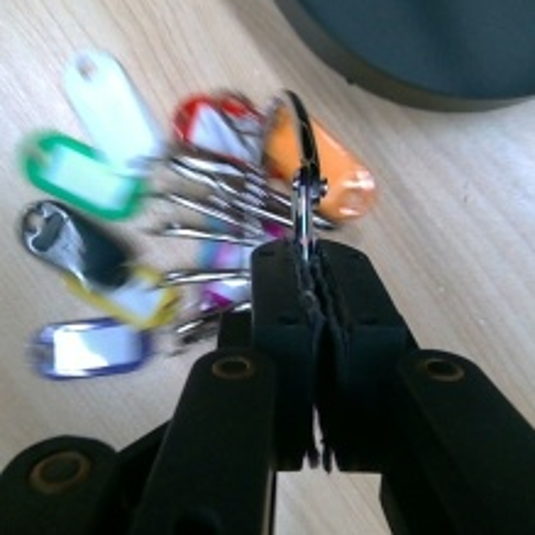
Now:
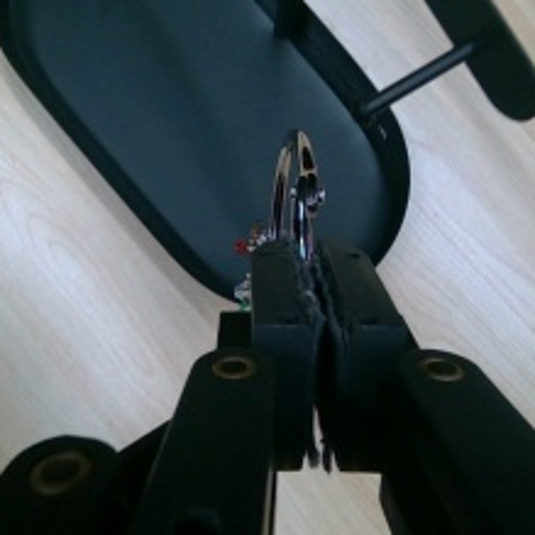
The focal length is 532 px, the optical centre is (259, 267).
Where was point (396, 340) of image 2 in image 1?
on the gripper
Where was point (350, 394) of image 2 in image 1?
on the gripper
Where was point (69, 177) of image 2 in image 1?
out of view
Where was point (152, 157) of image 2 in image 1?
out of view
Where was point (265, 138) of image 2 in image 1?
out of view
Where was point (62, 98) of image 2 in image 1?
out of view
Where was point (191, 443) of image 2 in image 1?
on the gripper
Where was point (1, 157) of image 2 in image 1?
out of view
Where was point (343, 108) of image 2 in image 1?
out of view
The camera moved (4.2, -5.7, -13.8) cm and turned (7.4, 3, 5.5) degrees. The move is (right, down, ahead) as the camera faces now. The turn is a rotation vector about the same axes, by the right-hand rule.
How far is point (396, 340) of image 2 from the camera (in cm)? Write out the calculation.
Match in image 1: it moves with the camera, so can't triangulate
Depth ≈ 8.1 cm
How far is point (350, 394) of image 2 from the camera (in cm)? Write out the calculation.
Match in image 1: it moves with the camera, so can't triangulate
Depth ≈ 8.2 cm
